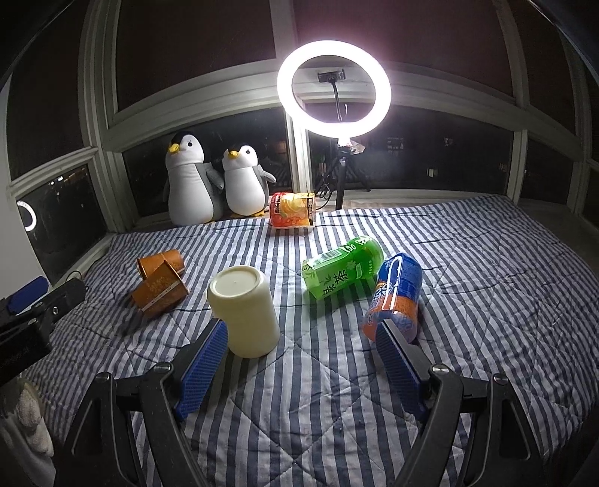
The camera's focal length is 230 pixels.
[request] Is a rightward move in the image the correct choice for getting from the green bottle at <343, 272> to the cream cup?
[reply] no
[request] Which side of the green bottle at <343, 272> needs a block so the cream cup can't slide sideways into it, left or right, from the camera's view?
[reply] left
